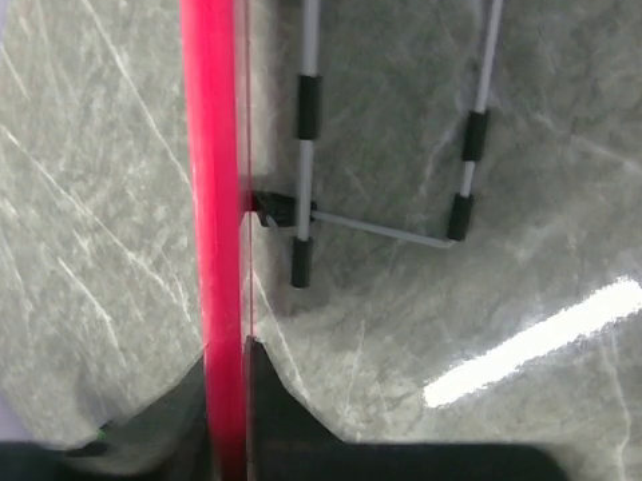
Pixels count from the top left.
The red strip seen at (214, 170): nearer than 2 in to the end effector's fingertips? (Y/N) N
